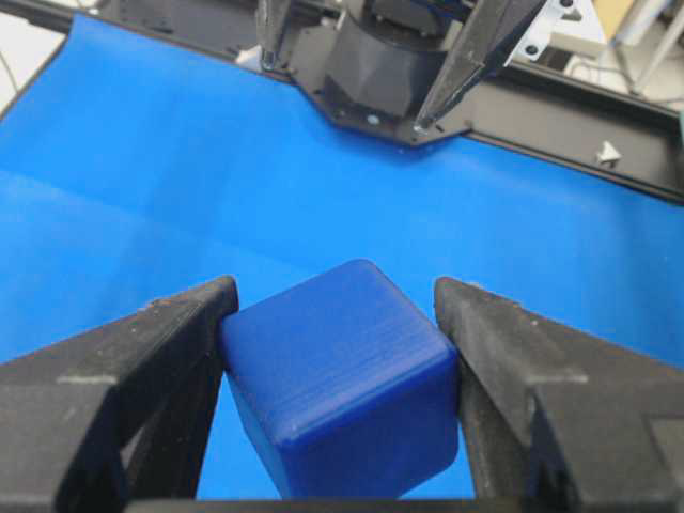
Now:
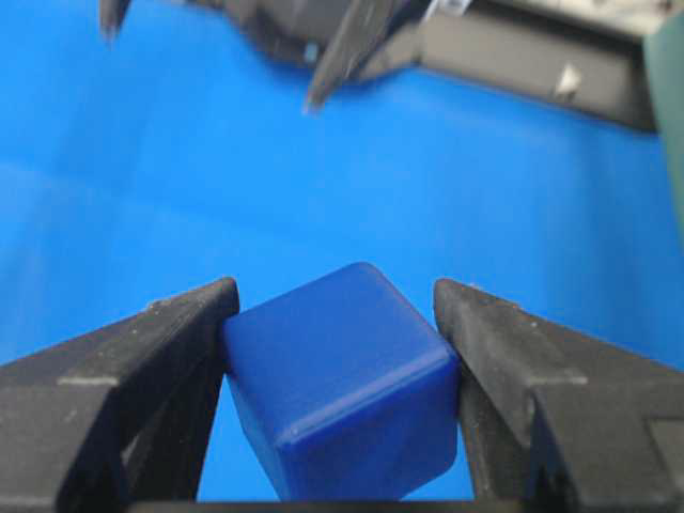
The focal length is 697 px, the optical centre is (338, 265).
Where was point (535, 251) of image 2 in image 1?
[581, 304]
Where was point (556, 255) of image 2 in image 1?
[601, 309]
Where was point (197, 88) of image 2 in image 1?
[271, 148]
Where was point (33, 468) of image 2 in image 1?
on the gripper
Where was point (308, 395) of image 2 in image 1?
moved
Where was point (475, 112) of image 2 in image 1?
[521, 178]
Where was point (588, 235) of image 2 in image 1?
[631, 292]
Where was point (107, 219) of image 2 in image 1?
[192, 257]
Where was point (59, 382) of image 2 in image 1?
on the gripper
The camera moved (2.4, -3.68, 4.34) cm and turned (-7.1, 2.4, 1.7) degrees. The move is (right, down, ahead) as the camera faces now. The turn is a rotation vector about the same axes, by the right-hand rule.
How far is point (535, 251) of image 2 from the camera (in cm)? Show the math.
Match in image 1: (581, 304)
Lens distortion: small
Without the rotation = (581, 304) rotated by (7.1, -2.4, -1.7) degrees = (549, 211)
Disparity in y = 211 − 251 = -40 px
Pixels from centre = 211 − 265 = -54 px
Depth = (focal length × move down − pixels from centre × move ahead) / disparity = (697 × (-3.68) − (-54) × 4.34) / (-40) = (-2564.96 − (-234.36)) / (-40) = -2330.6 / (-40) = 58.3 cm
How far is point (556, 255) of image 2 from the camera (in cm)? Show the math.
Match in image 1: (601, 309)
Lens distortion: small
Without the rotation = (601, 309) rotated by (7.1, -2.4, -1.7) degrees = (568, 215)
Disparity in y = 215 − 255 = -40 px
Pixels from centre = 215 − 265 = -50 px
Depth = (focal length × move down − pixels from centre × move ahead) / disparity = (697 × (-3.68) − (-50) × 4.34) / (-40) = (-2564.96 − (-217)) / (-40) = -2347.96 / (-40) = 58.7 cm
